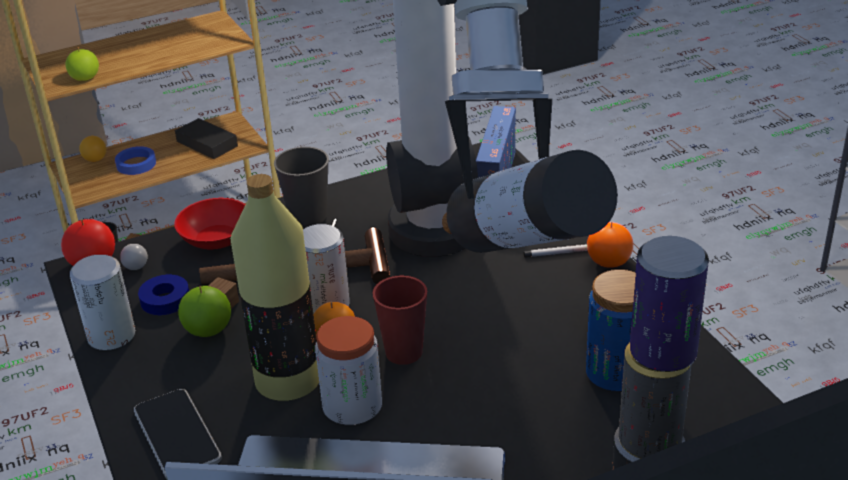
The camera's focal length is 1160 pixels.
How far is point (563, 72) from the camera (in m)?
3.930
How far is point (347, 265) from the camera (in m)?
1.731
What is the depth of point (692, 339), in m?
1.115
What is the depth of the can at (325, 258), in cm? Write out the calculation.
Physical size ≈ 10.7 cm
Edges: (321, 224), (331, 300)
Apparent size = √((331 − 321)² + (300 − 224)²) = 77 px
Depth = focal length × physical size / apparent size = 1160 × 10.7 / 77 = 161.2 cm
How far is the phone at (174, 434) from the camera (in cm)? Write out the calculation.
Physical size ≈ 7.0 cm
Edges: (151, 446), (202, 421)
Apparent size = √((202 − 151)² + (446 − 421)²) = 57 px
Depth = focal length × physical size / apparent size = 1160 × 7.0 / 57 = 142.5 cm
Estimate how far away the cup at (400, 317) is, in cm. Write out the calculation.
Physical size ≈ 11.8 cm
Edges: (400, 276), (400, 364)
Apparent size = 364 − 276 = 88 px
Depth = focal length × physical size / apparent size = 1160 × 11.8 / 88 = 155.5 cm
